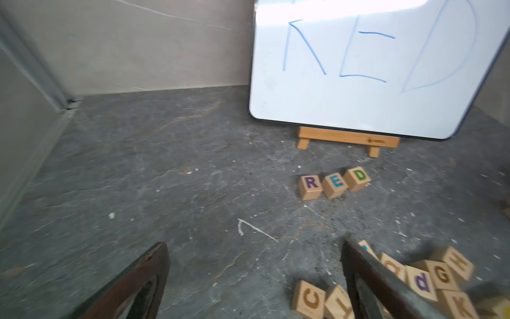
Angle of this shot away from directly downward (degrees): 37 degrees
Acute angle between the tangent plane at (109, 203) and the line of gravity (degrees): 90 degrees
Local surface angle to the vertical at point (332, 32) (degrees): 28 degrees
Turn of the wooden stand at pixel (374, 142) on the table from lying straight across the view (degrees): 2 degrees
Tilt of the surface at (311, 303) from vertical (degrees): 88 degrees
